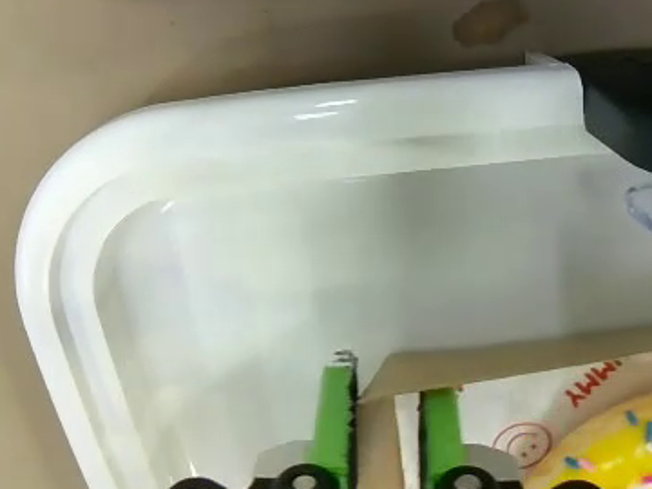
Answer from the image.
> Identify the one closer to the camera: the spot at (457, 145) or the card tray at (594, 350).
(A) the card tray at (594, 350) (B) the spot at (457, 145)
(B) the spot at (457, 145)
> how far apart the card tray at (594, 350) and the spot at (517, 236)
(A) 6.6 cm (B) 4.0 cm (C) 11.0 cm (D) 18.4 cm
(B) 4.0 cm
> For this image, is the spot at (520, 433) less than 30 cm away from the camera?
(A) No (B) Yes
(B) Yes
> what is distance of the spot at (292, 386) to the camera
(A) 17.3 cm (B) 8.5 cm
(A) 17.3 cm
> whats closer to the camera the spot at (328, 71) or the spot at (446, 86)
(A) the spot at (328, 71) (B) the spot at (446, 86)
(B) the spot at (446, 86)
